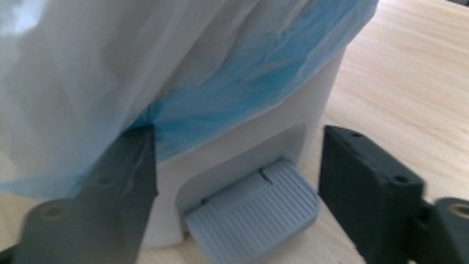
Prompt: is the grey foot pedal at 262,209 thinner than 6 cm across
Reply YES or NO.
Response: YES

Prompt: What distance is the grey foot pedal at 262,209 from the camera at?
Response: about 19.7 cm

